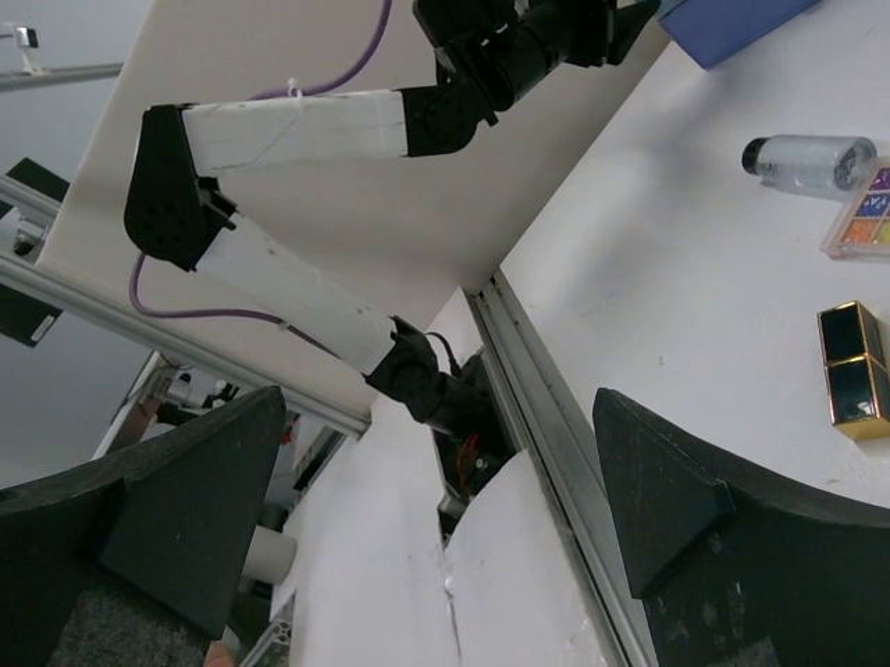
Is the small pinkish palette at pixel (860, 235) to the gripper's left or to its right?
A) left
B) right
B) right
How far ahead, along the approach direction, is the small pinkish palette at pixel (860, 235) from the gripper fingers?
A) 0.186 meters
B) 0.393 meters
A) 0.186 meters
